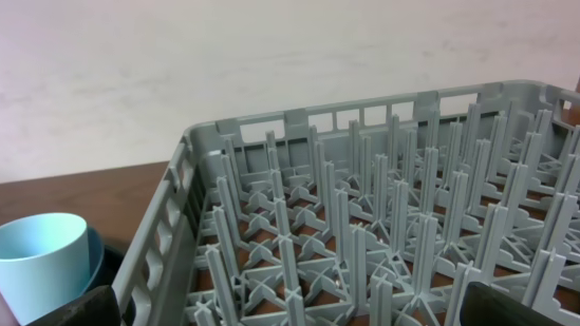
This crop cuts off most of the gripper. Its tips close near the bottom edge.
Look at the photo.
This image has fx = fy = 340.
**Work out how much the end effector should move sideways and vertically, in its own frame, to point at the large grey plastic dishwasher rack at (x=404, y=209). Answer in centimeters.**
Shift 11cm right and 8cm down.

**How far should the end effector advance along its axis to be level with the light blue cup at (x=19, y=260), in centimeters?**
That'd be 13cm.

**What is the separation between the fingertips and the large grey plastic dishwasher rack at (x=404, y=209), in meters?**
Approximately 0.25m.

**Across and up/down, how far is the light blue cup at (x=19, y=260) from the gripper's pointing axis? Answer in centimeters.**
It's 20cm left and 8cm down in the gripper's frame.

